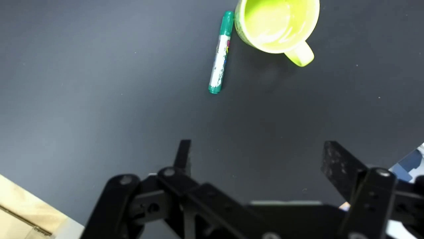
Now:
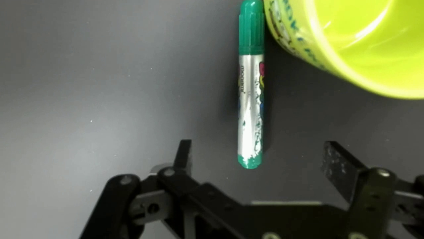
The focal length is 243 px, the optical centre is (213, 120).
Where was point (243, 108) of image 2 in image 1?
[216, 60]
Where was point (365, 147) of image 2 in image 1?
[271, 97]
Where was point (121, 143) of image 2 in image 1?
[148, 69]
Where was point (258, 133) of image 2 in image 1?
[221, 74]
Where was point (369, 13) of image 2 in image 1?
[278, 29]
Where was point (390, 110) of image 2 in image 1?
[284, 79]
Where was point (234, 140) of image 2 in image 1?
[208, 80]
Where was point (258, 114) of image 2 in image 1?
[223, 64]
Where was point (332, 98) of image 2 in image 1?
[259, 67]
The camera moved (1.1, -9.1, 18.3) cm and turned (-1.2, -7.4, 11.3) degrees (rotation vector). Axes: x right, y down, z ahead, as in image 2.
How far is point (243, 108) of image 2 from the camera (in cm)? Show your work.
Same point in image 1: (216, 60)
Lens distortion: small
With the camera's turn undone = (216, 60) rotated by (1.2, 7.4, -11.3) degrees = (235, 52)
Disparity in y = 52 − 108 = -56 px
Pixels from centre = 52 − 120 = -68 px
Depth = (focal length × move down − pixels from centre × move ahead) / disparity = (243 × (-9.1) − (-68) × 18.3) / (-56) = (-2211.3 − (-1244.4)) / (-56) = -966.9 / (-56) = 17.3 cm
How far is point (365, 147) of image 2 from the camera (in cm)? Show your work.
Same point in image 1: (271, 97)
Lens distortion: small
With the camera's turn undone = (271, 97) rotated by (1.2, 7.4, -11.3) degrees = (299, 76)
Disparity in y = 76 − 147 = -71 px
Pixels from centre = 76 − 120 = -44 px
Depth = (focal length × move down − pixels from centre × move ahead) / disparity = (243 × (-9.1) − (-44) × 18.3) / (-71) = (-2211.3 − (-805.2)) / (-71) = -1406.1 / (-71) = 19.8 cm
